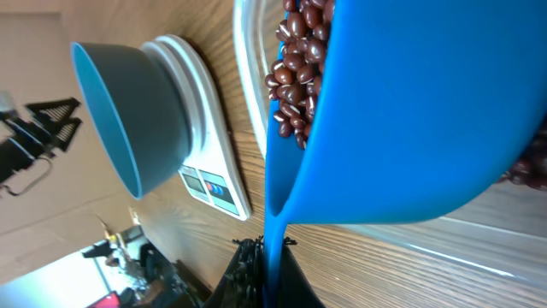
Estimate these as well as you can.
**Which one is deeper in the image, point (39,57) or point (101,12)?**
point (39,57)

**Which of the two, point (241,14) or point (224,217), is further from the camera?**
point (224,217)

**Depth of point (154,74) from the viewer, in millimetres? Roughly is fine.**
253 millimetres

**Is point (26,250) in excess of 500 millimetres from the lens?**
yes

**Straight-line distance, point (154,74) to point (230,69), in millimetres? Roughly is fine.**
69 millimetres

